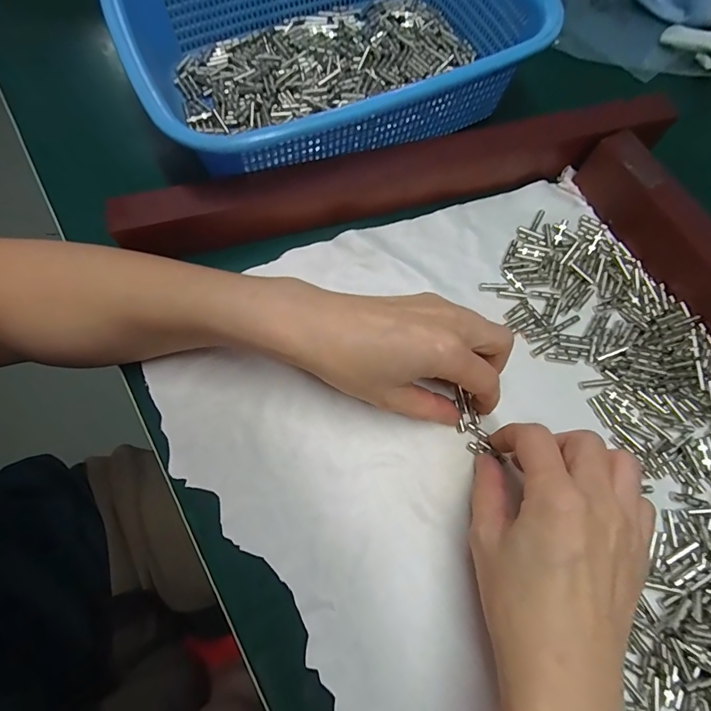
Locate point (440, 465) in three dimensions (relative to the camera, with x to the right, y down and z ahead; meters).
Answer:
(0.051, 0.066, 0.238)

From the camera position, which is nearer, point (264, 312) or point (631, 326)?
point (264, 312)

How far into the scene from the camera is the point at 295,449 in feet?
0.778

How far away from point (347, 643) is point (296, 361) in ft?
0.493

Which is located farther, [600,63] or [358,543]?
[600,63]

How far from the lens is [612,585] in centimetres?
16.2

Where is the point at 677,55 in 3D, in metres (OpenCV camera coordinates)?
(0.289, -0.269, 0.355)

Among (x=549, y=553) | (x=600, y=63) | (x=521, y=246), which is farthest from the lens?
(x=600, y=63)

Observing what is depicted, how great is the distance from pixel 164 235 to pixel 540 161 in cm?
27.5

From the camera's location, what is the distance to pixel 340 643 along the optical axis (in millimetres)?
207

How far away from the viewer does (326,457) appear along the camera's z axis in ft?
0.778

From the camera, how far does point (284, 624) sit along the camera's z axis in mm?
208

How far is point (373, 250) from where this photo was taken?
285mm

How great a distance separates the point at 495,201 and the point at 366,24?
8.24 inches

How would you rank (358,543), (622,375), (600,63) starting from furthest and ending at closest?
(600,63) → (622,375) → (358,543)

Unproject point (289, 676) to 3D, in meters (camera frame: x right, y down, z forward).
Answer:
(-0.034, 0.163, 0.201)

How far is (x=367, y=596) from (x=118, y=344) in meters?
0.197

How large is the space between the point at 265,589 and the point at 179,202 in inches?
9.20

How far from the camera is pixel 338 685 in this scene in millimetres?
200

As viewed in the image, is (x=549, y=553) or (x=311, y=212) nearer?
(x=549, y=553)

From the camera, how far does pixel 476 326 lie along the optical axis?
0.211 meters

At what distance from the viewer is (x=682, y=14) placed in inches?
14.10

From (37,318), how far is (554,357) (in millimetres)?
305
